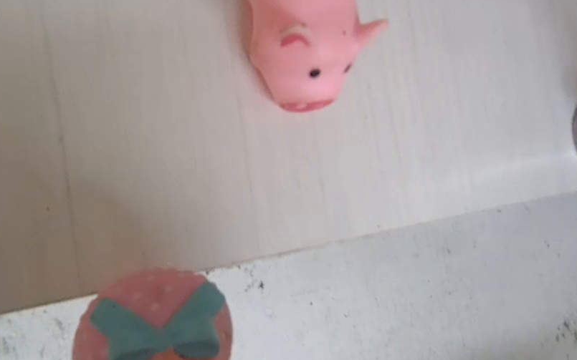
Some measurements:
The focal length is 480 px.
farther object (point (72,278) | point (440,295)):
Point (440,295).
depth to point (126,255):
12.7cm.
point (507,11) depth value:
20.7cm.
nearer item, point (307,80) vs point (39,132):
Point (39,132).
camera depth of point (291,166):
15.5cm.
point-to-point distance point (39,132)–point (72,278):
3.8cm.
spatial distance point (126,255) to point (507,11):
16.9cm.
